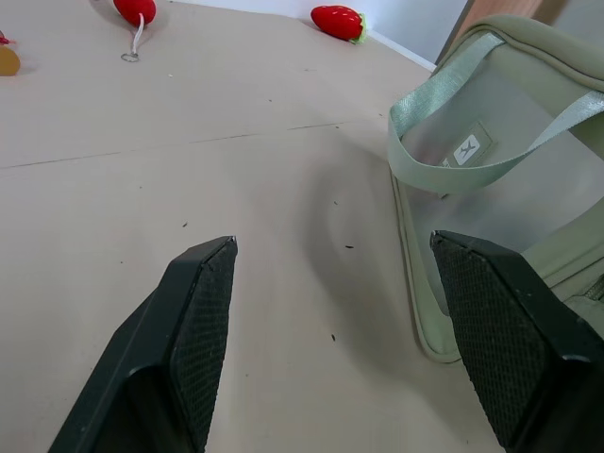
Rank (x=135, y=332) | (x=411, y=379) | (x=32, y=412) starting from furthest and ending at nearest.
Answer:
(x=411, y=379) > (x=32, y=412) > (x=135, y=332)

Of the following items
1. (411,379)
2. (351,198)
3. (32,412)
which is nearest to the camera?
(32,412)

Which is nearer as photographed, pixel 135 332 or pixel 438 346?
pixel 135 332

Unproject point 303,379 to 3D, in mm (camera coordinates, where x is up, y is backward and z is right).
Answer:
(-73, -177, 0)

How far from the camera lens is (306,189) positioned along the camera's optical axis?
299 millimetres

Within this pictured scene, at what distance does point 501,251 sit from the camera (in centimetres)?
7.7

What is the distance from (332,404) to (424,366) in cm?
6.2

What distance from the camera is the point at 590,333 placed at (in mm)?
58

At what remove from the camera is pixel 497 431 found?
70mm

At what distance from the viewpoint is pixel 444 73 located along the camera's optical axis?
0.26 meters

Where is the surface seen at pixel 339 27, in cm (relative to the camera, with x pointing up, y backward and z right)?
(39.6, -73.5, 7.0)

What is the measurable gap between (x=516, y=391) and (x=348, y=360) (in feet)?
0.45

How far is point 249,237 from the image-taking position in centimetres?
23.9

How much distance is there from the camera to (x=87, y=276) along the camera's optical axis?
181 millimetres

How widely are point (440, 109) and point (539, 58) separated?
76 mm

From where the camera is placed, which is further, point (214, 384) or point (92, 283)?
point (92, 283)

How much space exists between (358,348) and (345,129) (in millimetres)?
268

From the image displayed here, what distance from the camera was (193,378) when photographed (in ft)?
0.22

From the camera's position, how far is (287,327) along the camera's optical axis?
19.6 cm

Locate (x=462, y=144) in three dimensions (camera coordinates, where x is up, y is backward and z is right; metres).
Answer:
(0.057, -0.257, 0.110)

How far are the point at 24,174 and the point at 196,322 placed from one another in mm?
218

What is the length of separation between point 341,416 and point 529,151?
15.6cm
